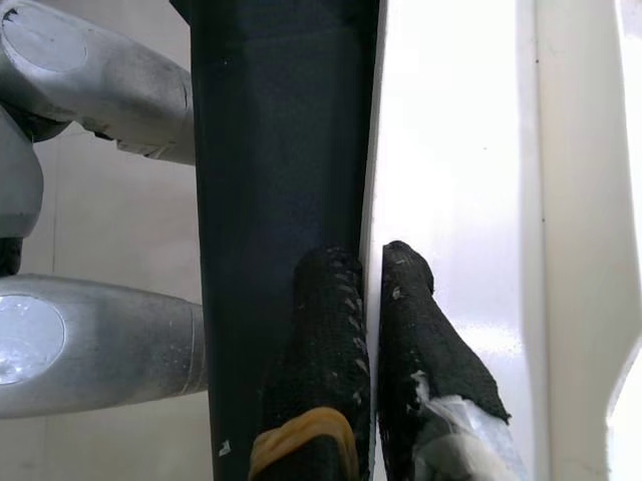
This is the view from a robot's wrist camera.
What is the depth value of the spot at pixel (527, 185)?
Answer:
about 13.8 centimetres
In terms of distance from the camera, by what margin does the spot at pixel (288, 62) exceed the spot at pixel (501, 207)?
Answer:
about 2.3 centimetres
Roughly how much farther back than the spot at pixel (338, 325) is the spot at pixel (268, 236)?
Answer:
about 7.0 centimetres
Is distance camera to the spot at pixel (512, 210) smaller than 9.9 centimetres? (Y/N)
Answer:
N
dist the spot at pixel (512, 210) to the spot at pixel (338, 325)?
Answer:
about 9.7 centimetres
